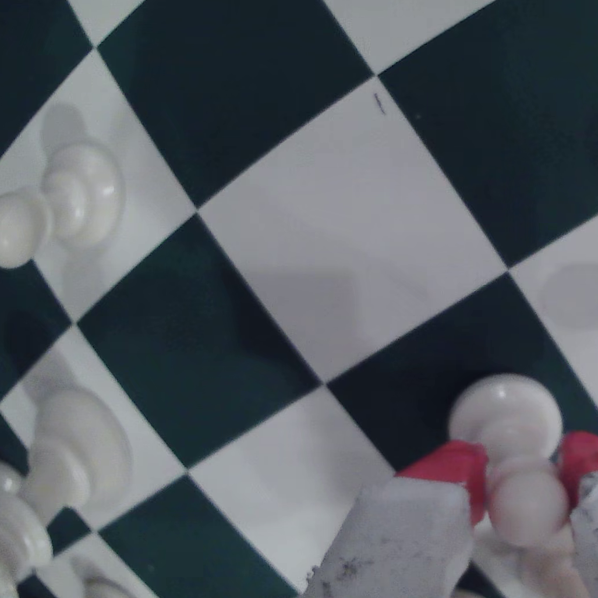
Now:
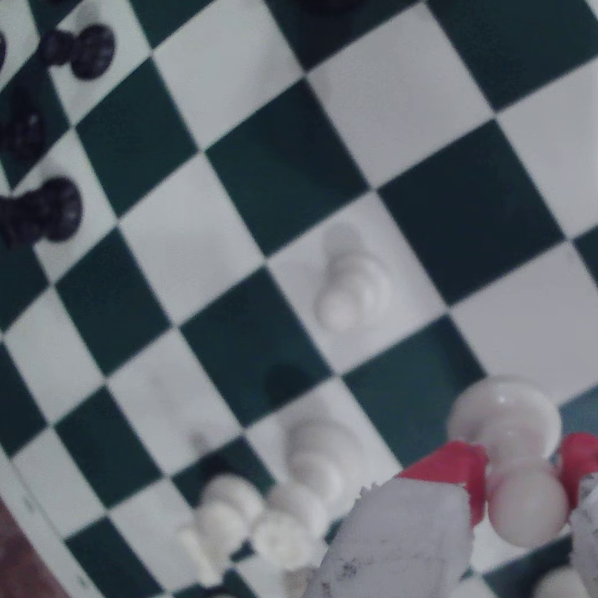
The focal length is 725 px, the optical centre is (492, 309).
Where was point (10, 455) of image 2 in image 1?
out of view
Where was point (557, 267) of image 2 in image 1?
[360, 121]
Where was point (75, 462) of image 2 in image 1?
out of view
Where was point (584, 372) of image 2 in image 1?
[422, 296]
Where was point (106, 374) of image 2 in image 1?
out of view
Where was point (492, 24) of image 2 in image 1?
out of view
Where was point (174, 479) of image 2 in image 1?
out of view
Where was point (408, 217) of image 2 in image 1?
[136, 74]
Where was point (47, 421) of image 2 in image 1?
out of view
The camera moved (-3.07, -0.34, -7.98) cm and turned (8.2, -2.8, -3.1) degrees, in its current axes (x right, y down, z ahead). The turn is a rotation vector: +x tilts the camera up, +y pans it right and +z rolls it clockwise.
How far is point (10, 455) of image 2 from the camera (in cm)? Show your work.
Match in image 1: out of view, so can't triangulate
Depth by eye ≈ 21.2 cm
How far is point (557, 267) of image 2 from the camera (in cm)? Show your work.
Match in image 1: (360, 121)
Lens distortion: too large to triangulate
Depth by eye ≈ 18.9 cm
